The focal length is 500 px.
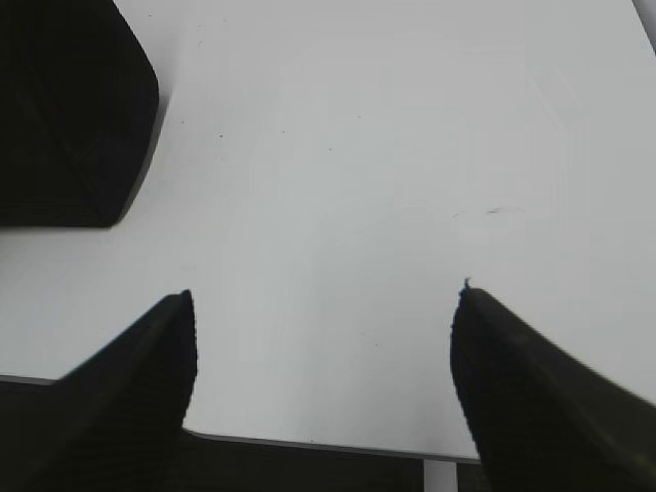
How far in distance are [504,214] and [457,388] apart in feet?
0.947

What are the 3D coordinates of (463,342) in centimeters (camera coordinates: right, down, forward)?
(3.0, 2.6, 11.3)

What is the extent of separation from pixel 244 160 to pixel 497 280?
0.221m

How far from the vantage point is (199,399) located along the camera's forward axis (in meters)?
0.314

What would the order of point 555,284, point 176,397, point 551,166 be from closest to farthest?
point 176,397 < point 555,284 < point 551,166

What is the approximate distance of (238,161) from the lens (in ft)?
1.379

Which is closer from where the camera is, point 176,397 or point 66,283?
point 176,397

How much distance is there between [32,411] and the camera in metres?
0.073

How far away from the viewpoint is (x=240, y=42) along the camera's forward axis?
505mm

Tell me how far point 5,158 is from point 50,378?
146 mm

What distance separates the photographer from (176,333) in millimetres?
106

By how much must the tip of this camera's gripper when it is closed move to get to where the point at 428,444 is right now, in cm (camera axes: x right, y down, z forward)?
(5.9, 10.1, 17.5)

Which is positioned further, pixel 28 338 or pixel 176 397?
pixel 28 338

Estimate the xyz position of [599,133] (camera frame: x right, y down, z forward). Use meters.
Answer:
(0.226, -0.079, 0.426)

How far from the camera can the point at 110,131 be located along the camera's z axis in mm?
359

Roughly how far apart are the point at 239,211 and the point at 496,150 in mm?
217

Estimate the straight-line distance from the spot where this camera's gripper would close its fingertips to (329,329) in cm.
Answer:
22.0

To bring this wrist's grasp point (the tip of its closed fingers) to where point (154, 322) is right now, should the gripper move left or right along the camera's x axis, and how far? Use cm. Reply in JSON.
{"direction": "left", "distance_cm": 3.4}

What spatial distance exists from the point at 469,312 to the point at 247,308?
258 millimetres

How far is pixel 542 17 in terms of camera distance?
513 millimetres

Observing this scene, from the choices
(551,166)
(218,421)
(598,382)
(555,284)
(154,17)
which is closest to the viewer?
(598,382)

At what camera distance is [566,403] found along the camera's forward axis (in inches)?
2.91

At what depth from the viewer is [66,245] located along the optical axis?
37.9cm

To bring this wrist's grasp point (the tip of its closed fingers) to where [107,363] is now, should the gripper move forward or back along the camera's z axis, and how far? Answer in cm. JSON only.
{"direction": "back", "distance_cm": 3.5}

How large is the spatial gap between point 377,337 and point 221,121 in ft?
0.783

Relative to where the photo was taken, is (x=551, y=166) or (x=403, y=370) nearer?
(x=403, y=370)

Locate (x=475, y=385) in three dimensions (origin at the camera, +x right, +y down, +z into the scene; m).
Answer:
(0.031, 0.033, 0.107)
